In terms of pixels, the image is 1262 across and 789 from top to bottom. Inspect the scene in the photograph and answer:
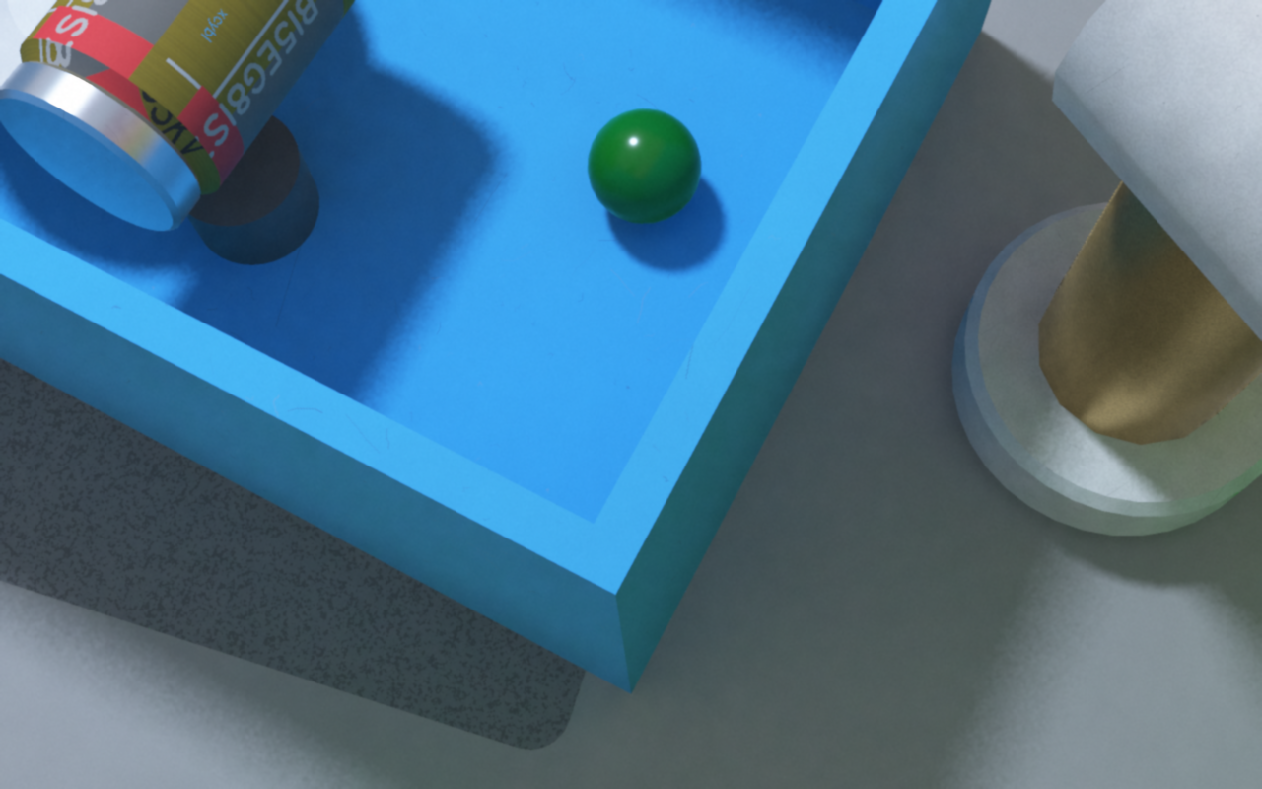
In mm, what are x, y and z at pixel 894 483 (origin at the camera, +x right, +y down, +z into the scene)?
(96, 32, 573)

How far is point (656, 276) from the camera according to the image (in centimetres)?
59.9

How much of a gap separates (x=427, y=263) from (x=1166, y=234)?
28.6 cm

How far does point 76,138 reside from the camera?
19.16 inches

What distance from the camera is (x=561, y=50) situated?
2.073ft

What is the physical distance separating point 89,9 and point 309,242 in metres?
0.141

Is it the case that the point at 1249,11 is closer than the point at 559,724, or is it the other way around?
the point at 1249,11

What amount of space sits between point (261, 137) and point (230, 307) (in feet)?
0.216

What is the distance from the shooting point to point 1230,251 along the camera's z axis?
0.380m

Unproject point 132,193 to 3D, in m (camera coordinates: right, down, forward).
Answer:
(-0.160, -0.064, 0.506)

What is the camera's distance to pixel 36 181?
61.8 cm

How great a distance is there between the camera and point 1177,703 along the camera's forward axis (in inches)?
21.47

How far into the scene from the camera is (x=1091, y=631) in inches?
21.82

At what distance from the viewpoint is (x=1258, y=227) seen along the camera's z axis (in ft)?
1.212

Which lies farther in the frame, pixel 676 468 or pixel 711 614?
pixel 711 614

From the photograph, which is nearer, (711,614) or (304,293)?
(711,614)

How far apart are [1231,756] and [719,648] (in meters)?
0.179
